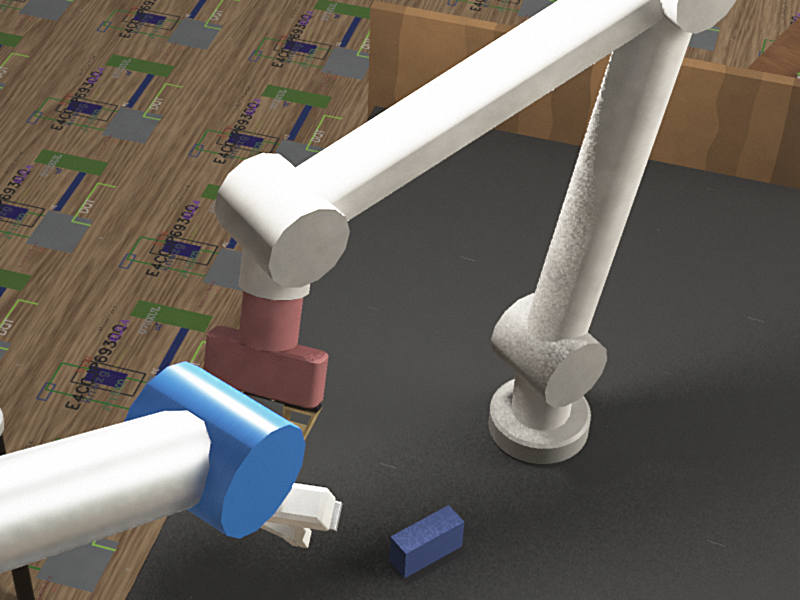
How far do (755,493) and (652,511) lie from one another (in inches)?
5.10

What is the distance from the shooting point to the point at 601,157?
5.595 feet

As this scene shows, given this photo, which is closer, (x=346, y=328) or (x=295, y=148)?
(x=346, y=328)

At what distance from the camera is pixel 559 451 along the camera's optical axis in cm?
192.4

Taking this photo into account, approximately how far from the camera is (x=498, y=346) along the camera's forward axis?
1.889m

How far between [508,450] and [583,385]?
0.423ft

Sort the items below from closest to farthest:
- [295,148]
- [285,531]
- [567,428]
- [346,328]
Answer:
[285,531], [567,428], [346,328], [295,148]

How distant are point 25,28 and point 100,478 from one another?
3041mm

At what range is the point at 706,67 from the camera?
2.260m

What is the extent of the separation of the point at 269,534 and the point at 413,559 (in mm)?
173

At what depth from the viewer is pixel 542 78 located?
62.09 inches

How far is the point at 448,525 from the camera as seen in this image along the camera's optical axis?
180.9 cm

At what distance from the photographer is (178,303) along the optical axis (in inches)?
126.44

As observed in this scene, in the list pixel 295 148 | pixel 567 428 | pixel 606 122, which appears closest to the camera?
pixel 606 122

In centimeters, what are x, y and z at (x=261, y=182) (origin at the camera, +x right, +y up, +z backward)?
(-13.3, 11.3, -156.1)

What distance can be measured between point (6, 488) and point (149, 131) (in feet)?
8.831

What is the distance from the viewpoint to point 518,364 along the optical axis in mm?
1867

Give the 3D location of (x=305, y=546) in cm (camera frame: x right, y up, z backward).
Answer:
(-8.2, -21.5, -141.4)

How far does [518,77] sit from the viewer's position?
61.78 inches

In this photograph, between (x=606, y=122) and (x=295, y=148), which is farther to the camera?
(x=295, y=148)

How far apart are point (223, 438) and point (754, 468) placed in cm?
99.1

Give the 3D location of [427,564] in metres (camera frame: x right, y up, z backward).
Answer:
(0.031, -0.297, -1.820)

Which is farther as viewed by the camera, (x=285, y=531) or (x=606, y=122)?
(x=606, y=122)
